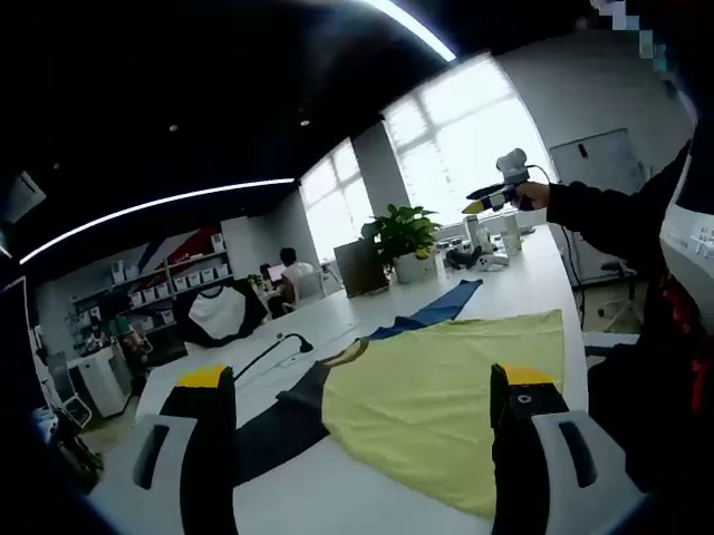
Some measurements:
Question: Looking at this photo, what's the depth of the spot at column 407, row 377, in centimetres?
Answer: 33 cm

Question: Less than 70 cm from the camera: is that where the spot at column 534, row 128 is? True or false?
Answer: false

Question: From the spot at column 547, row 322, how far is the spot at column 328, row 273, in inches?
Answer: 120 in

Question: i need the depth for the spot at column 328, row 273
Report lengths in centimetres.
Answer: 324 cm

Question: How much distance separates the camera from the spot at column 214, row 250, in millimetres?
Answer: 4310 mm

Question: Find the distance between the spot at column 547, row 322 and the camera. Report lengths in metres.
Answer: 0.30 m

